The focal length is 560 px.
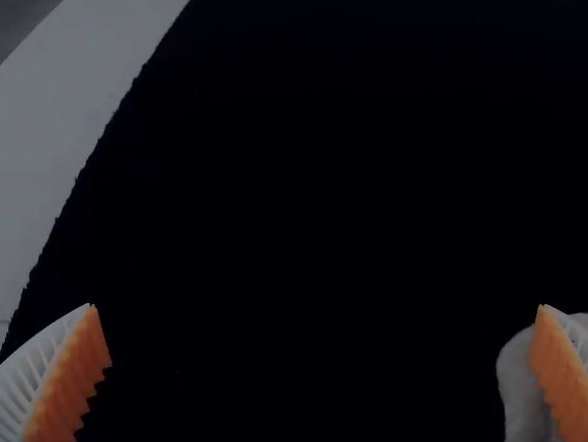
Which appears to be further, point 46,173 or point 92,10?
point 92,10

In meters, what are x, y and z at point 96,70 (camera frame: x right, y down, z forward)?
(-0.180, -0.136, 0.456)

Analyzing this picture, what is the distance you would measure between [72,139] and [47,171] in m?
0.037

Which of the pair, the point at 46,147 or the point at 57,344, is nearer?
the point at 57,344

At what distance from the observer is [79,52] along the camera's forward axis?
49.0 centimetres

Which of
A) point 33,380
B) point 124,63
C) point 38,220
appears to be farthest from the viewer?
point 124,63

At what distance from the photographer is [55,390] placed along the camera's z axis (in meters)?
0.089

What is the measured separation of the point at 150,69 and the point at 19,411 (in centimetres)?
38.5

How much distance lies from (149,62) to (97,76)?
0.180 ft

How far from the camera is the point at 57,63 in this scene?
48.0cm

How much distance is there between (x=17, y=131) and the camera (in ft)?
1.306

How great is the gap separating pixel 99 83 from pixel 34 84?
79mm

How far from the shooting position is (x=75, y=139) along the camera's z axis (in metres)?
0.382

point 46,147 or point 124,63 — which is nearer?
point 46,147

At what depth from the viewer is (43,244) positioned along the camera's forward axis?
0.308m

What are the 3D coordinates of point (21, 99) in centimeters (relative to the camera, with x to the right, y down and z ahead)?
(-24.9, -11.0, 43.5)

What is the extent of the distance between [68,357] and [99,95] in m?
0.372

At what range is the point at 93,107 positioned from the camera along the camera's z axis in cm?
41.1

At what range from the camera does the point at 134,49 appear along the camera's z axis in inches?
18.95

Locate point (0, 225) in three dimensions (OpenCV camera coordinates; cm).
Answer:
(-19.7, 0.2, 32.1)

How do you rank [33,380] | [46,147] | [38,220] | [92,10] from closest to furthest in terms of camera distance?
[33,380], [38,220], [46,147], [92,10]

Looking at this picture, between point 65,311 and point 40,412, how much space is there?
0.188 m

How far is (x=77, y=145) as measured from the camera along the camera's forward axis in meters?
0.376
